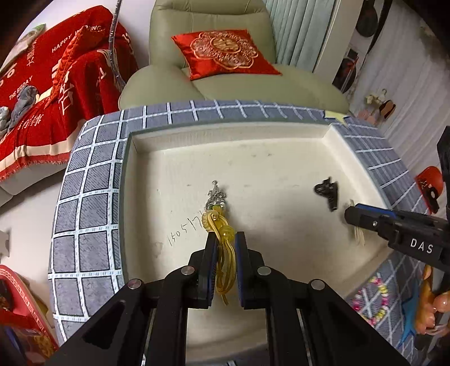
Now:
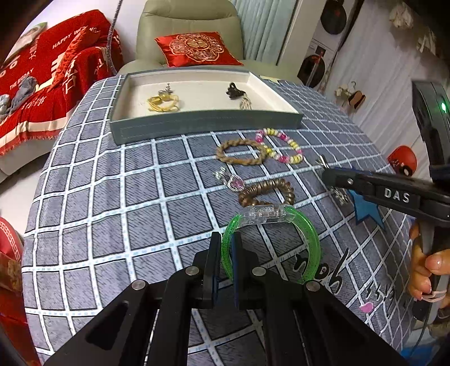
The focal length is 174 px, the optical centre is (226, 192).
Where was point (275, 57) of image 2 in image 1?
[311, 63]
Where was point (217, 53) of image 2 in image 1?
[251, 58]
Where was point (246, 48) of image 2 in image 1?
[277, 50]
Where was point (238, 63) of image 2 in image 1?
[275, 72]
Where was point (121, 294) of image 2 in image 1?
on the gripper
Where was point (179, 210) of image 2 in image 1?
out of view
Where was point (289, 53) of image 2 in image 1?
[326, 59]
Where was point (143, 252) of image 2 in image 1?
out of view
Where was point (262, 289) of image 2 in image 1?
on the gripper
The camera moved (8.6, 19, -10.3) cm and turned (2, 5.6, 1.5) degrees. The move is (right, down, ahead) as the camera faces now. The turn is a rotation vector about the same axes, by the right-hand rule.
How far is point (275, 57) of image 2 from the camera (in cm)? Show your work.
Match in image 1: (311, 63)
Lens distortion: too large to triangulate
Depth by eye ~ 96.7 cm
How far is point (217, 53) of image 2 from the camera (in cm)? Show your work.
Match in image 1: (251, 58)
Lens distortion: too large to triangulate
Depth by eye ~ 73.1 cm
